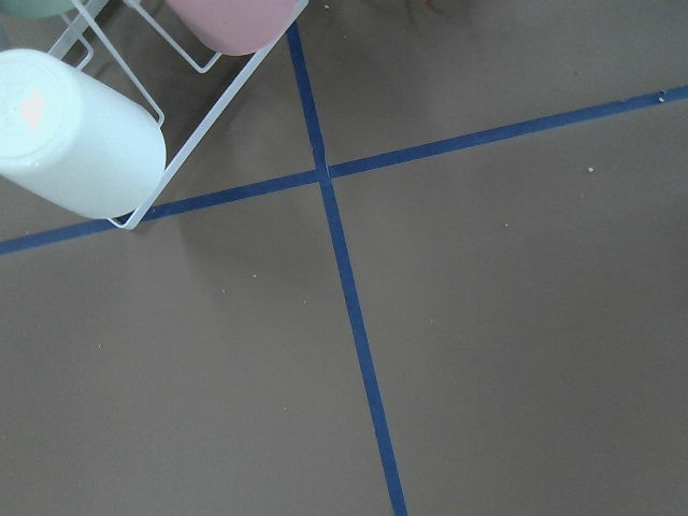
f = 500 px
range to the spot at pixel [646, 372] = 37.1cm
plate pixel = Can't see any plate
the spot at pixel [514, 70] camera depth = 38.6cm
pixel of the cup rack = [203, 127]
